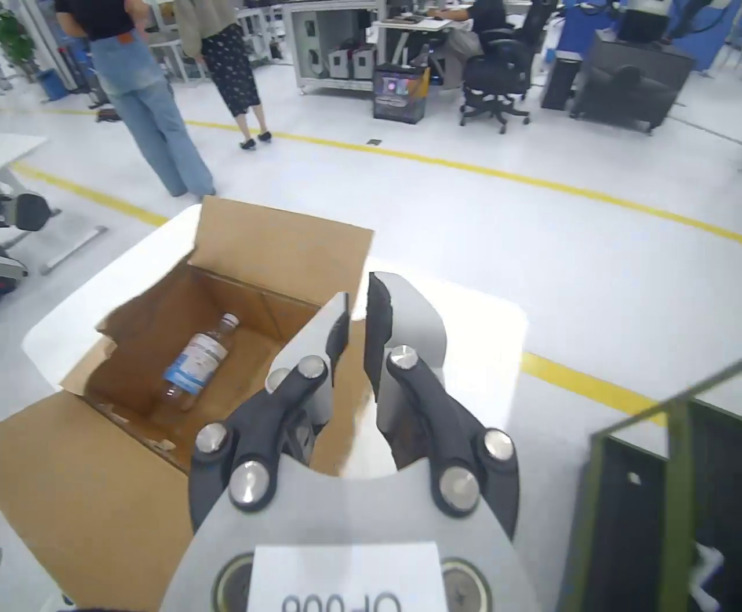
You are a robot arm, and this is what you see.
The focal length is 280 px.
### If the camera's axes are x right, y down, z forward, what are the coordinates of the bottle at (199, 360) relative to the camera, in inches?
(-11.0, 4.4, 18.6)

